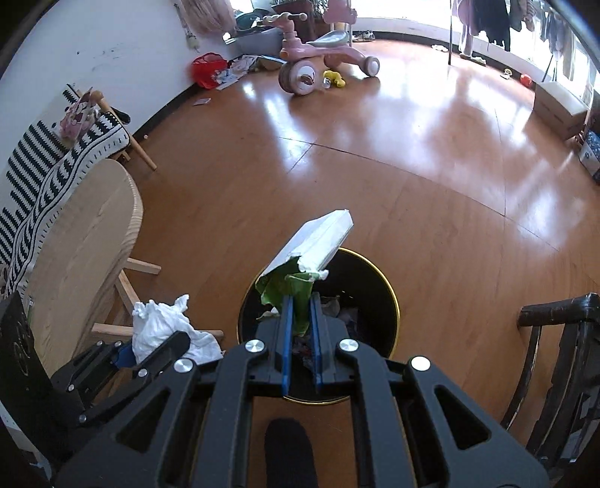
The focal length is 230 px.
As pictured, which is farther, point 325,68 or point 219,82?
point 219,82

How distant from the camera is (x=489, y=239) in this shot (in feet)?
1.79

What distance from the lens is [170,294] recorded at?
68.9 cm

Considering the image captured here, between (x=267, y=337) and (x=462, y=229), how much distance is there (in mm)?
715

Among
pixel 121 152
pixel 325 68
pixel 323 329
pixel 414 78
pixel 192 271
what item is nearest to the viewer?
pixel 323 329

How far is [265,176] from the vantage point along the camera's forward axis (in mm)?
846

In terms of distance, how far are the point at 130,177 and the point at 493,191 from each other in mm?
1054

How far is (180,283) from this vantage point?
69.9 cm

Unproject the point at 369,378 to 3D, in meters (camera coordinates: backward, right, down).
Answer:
(-0.060, 0.021, 0.040)

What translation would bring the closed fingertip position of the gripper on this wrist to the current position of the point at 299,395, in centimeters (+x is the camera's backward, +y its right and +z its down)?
(-16.1, -0.5, 18.5)

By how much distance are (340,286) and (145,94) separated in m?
2.11

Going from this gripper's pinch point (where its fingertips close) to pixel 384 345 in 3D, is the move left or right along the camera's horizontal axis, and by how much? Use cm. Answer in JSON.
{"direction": "right", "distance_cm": 12.9}

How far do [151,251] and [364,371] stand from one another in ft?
3.23

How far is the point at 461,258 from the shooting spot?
21.47 inches

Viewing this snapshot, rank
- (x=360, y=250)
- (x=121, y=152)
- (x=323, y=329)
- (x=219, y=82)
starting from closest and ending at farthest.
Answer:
(x=323, y=329)
(x=360, y=250)
(x=121, y=152)
(x=219, y=82)

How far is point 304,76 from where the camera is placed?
99.4 cm

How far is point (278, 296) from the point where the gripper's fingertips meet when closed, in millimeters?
18

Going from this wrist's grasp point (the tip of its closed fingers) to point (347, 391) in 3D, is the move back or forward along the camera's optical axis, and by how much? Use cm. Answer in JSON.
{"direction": "back", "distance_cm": 6.4}

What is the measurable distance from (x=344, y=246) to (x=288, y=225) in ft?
0.61

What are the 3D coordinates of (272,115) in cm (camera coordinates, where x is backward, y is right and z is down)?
(-107.5, -15.9, -69.2)

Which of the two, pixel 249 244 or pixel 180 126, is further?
pixel 180 126

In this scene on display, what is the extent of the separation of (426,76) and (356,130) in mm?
968

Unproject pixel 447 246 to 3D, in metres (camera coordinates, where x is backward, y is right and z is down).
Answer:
(-0.571, 0.424, 0.001)

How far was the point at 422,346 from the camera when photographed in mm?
470

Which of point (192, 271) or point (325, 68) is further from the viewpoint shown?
point (325, 68)

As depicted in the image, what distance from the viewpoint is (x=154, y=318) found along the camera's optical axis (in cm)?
13.4

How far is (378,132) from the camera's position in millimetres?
850
